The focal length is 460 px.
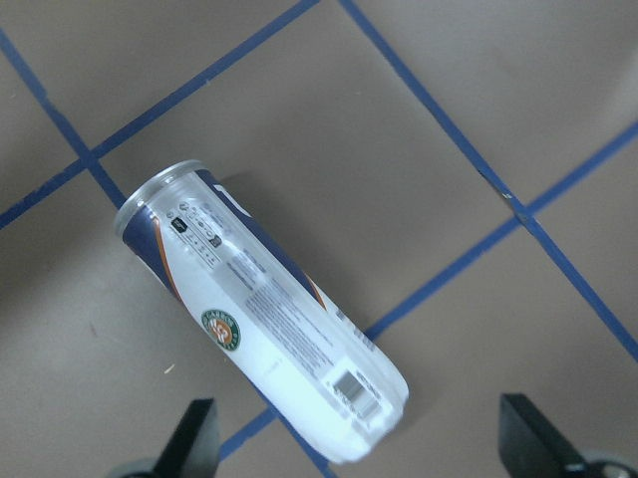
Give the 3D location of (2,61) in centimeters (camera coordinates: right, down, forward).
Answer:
(-25.2, -14.3, 36.5)

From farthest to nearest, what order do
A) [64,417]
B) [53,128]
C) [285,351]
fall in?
1. [53,128]
2. [64,417]
3. [285,351]

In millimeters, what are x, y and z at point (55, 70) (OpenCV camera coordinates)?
(-210, -135, 365)

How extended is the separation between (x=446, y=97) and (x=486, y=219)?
10.3 cm

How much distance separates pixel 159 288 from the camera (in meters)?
0.349

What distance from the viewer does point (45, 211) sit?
353 mm

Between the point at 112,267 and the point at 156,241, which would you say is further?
the point at 112,267

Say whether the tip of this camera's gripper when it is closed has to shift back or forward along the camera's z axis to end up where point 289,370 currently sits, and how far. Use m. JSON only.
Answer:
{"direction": "forward", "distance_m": 0.113}

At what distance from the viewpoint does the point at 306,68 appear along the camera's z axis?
36.9cm

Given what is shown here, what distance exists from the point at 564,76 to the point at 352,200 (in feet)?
0.661

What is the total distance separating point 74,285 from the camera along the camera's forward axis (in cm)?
34.8

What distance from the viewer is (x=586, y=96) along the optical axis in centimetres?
37.2

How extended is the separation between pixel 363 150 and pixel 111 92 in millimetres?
204

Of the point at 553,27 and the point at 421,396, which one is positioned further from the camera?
the point at 553,27

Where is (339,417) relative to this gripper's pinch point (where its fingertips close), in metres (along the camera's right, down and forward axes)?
(-0.001, 0.046, 0.111)

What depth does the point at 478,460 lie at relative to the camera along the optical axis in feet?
1.119

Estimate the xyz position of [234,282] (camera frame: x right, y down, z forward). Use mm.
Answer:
(-51, 25, 276)

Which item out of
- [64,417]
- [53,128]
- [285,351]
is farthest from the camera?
[53,128]

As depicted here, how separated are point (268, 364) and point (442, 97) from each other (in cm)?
24.7

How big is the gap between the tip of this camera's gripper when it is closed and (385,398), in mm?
125

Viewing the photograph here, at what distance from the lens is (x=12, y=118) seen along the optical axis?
0.360 meters

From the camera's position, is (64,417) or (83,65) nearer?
(64,417)

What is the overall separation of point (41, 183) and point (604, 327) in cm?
44.6

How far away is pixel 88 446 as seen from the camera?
336 millimetres

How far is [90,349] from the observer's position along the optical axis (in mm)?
343

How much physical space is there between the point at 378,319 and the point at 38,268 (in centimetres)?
26.0

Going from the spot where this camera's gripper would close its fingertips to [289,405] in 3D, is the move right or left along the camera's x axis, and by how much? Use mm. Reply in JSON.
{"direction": "left", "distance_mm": 31}
